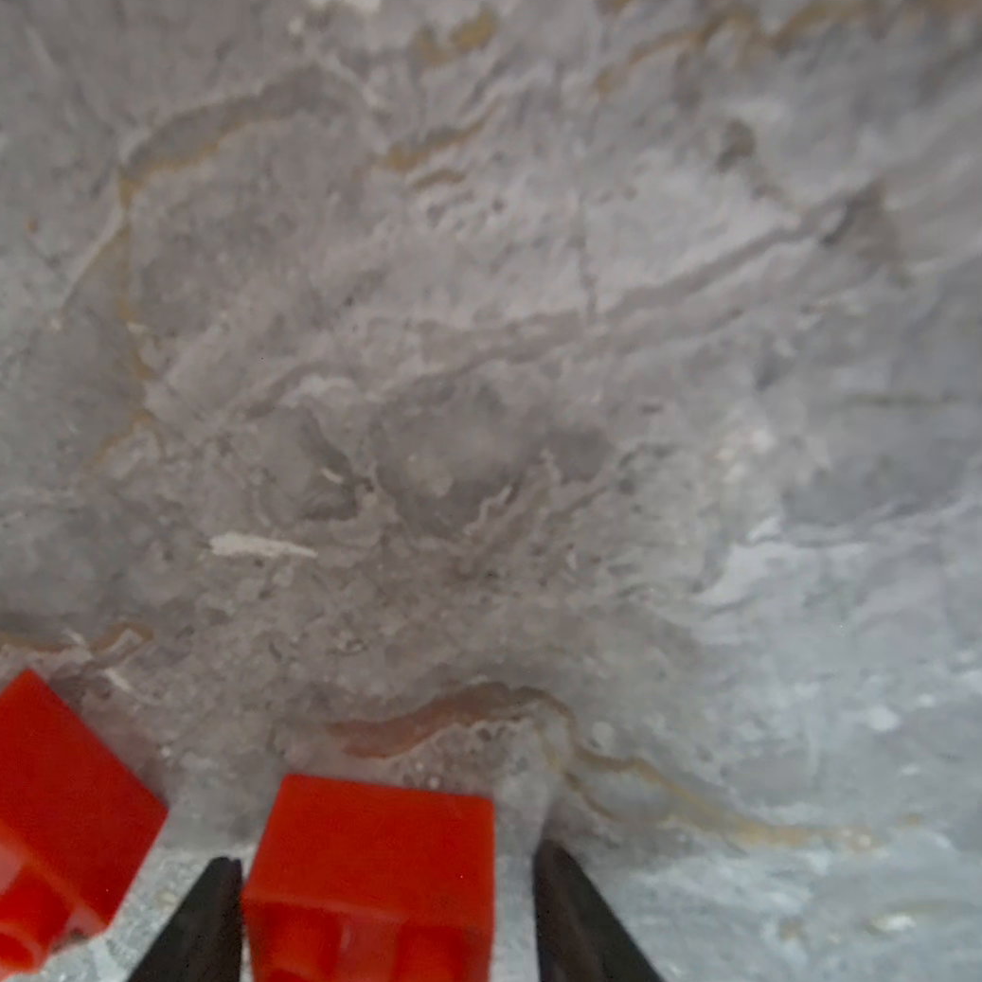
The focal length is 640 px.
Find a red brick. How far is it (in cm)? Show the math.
Position in the image: (368, 916)
Edge pixels: (247, 928), (490, 956)
Span in the image = sqrt((490 - 247)^2 + (956 - 928)^2) = 245 px
Actual span: about 3.1 cm
Distance = focal length * actual span / span in the image = 640 * 3.1 / 245 = 8.1 cm
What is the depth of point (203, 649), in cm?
9.0
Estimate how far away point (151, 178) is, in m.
0.07
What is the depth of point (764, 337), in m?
0.07
